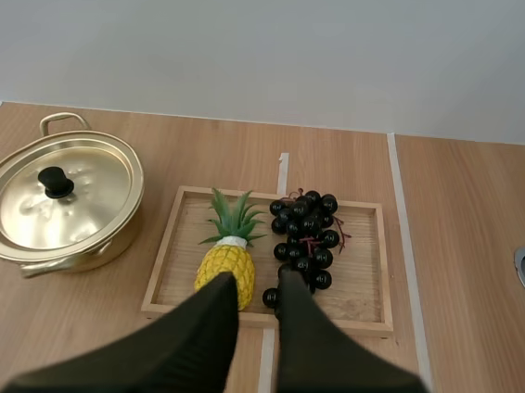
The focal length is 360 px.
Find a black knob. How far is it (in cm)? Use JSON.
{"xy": [52, 177], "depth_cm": 36.2}
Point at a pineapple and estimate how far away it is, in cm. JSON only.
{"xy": [227, 256], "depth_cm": 36.3}
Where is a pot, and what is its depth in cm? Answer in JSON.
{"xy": [72, 185], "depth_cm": 38.5}
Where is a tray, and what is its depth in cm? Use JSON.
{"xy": [357, 304], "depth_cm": 40.0}
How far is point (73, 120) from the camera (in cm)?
54.3
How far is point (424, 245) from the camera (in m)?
0.457
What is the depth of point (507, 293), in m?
0.427
